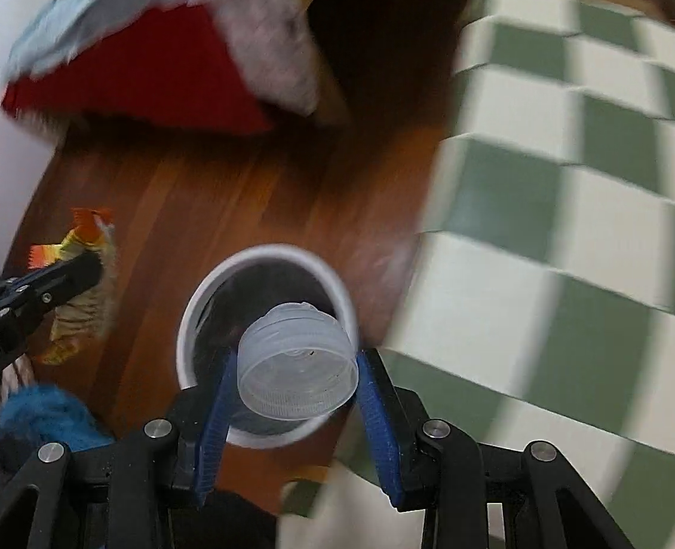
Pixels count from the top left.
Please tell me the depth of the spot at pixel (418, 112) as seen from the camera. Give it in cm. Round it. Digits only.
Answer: 78
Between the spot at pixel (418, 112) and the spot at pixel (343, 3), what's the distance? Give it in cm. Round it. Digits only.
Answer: 62
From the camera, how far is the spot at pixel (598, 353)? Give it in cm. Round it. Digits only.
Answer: 17
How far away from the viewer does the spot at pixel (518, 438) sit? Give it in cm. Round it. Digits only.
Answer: 17
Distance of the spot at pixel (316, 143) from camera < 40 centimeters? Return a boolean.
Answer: False
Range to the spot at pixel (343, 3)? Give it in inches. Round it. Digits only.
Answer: 40
